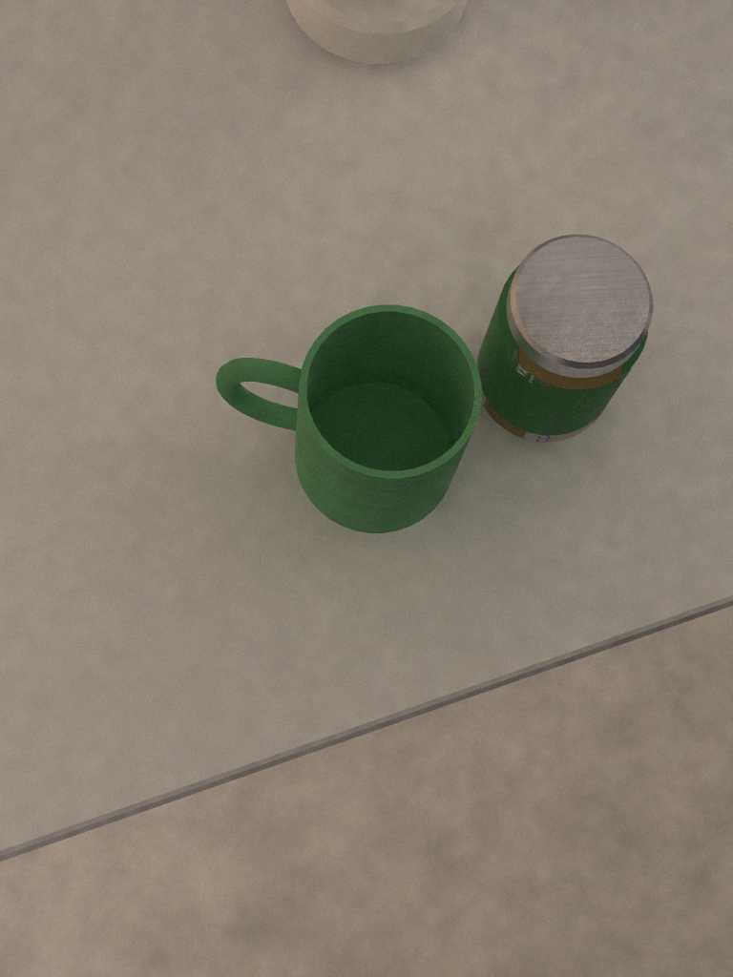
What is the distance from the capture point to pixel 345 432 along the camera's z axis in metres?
0.71

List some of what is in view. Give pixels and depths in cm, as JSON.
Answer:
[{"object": "jar", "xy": [563, 337], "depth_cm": 63.0}]

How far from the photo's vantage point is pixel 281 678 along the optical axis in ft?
2.26

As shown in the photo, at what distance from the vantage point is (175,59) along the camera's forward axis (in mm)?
763

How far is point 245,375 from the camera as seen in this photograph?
0.64 metres

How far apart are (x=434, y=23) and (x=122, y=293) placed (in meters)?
0.20

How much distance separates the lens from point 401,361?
0.69 meters

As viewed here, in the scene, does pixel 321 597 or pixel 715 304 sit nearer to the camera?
pixel 321 597

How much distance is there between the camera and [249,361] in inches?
25.30

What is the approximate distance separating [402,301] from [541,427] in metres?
0.09

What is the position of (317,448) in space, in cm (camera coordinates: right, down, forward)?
(-2.0, -1.6, 62.9)

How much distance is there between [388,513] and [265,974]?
3.247 ft

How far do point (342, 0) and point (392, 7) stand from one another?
2.4cm

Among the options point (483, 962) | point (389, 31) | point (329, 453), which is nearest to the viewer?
point (329, 453)

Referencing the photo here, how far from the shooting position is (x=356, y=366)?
0.70 m

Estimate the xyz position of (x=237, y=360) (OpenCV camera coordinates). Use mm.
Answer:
(-53, -53, 648)

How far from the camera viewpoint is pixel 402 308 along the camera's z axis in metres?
0.64

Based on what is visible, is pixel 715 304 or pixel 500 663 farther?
pixel 715 304
